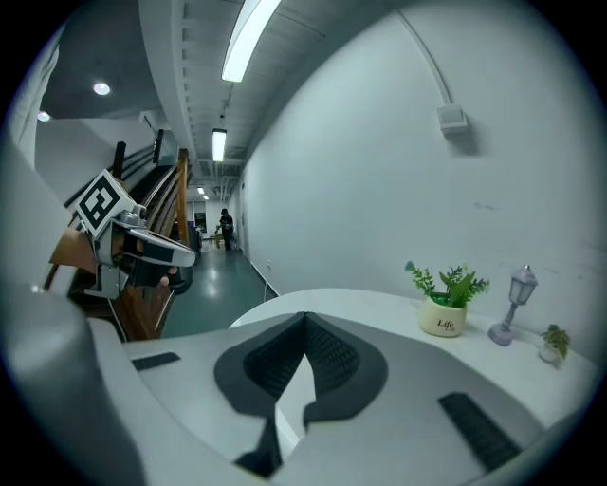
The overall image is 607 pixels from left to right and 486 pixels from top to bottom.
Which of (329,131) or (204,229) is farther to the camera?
(204,229)

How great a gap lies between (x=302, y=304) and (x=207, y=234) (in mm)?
4719

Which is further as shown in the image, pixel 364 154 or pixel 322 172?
pixel 322 172

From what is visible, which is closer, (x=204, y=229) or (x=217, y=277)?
(x=217, y=277)

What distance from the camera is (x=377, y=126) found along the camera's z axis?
471 mm

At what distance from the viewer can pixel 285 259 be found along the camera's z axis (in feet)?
4.481

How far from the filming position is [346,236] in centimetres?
70.5

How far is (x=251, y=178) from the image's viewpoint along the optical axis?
2387 millimetres

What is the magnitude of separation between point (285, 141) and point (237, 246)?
12.372 feet

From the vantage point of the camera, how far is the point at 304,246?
3.412ft

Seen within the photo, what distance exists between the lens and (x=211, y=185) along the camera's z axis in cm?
363.4

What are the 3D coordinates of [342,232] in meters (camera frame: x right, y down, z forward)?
(0.186, -0.058, 0.723)

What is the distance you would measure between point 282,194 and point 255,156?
146.3 cm

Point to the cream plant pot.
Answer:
(444,320)

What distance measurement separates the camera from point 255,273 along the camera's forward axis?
8.290 ft

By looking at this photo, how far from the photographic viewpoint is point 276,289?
1.685 m

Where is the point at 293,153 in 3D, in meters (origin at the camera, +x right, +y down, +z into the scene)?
(-0.110, -0.752, 1.080)

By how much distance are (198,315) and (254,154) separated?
2554 mm
